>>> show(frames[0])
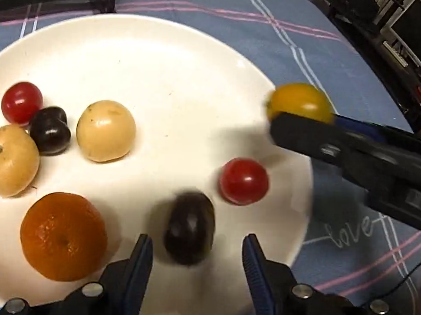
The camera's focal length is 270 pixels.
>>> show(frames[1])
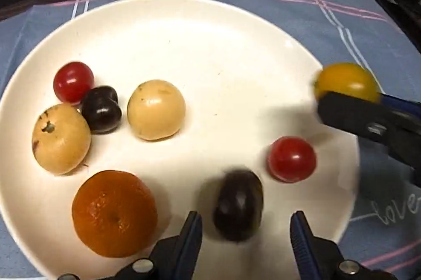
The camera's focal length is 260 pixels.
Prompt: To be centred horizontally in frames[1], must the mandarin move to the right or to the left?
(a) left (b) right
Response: b

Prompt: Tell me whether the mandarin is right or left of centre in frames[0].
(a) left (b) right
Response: a

